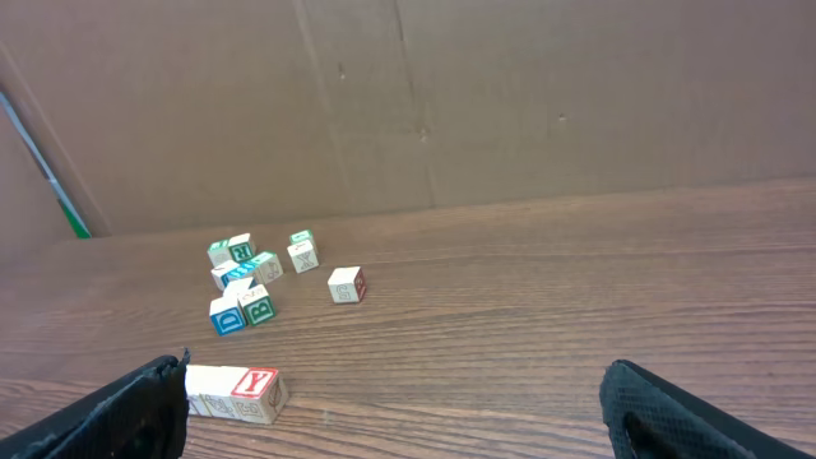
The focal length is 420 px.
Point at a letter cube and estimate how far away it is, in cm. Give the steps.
Pixel: (227, 319)
Edges: (220, 298), (232, 332)
Size in the image = √((232 - 220)² + (332 - 298)²) = 36 px
Actual size ≈ 4.0 cm
Distance = focal length · actual size / size in the image = 420 · 4.0 / 36 = 46.7 cm
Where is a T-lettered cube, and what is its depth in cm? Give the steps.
Pixel: (347, 281)
Edges: (329, 286), (365, 283)
Size in the image = √((365 - 329)² + (286 - 283)²) = 36 px
Actual size ≈ 4.0 cm
Distance = focal length · actual size / size in the image = 420 · 4.0 / 36 = 46.7 cm
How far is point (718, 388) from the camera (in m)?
0.278
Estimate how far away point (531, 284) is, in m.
0.426
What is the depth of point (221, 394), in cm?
33.4
